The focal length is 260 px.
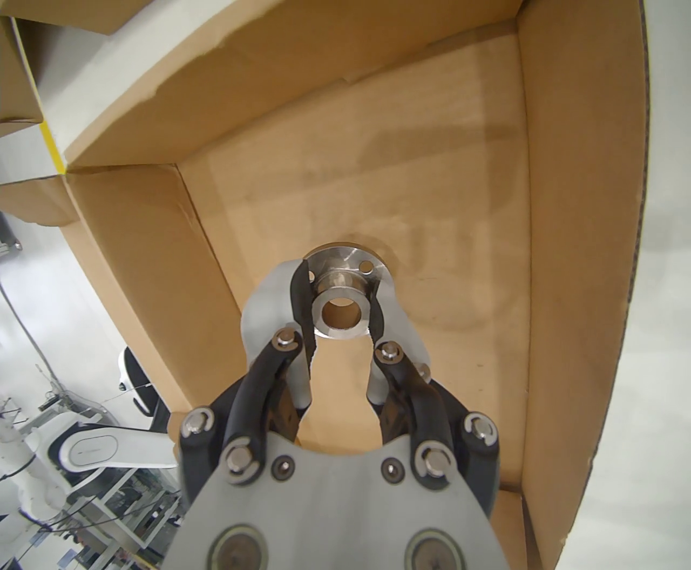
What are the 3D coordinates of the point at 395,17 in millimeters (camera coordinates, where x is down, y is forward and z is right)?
(-89, 79, 19)

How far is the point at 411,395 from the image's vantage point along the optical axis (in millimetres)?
76

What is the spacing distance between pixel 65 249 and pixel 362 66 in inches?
89.02

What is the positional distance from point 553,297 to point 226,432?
0.13 meters

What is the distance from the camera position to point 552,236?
10.0 centimetres

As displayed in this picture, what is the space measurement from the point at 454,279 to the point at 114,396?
123.58 inches

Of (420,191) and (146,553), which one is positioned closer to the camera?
(420,191)

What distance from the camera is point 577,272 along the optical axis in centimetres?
8.6

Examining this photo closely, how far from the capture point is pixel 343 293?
4.61 inches

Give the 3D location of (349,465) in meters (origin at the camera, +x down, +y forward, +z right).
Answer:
(0.042, 0.060, 0.003)

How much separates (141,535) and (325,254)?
4.20 metres

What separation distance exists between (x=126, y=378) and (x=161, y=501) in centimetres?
297.8

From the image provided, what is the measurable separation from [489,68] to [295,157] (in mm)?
98

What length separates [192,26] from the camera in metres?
0.13

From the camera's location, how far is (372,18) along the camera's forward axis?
0.08 m

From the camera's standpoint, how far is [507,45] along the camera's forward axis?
9.4 cm

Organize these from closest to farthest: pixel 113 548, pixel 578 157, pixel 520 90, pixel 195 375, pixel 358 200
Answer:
pixel 578 157
pixel 520 90
pixel 358 200
pixel 195 375
pixel 113 548

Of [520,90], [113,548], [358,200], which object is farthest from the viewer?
[113,548]

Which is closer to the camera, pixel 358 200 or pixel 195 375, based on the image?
pixel 358 200

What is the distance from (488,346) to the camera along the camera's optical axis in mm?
151

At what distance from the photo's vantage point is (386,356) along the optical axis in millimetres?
87

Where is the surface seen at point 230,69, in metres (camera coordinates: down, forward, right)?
(-0.078, 0.088, -0.038)

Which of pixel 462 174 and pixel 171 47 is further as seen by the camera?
pixel 171 47
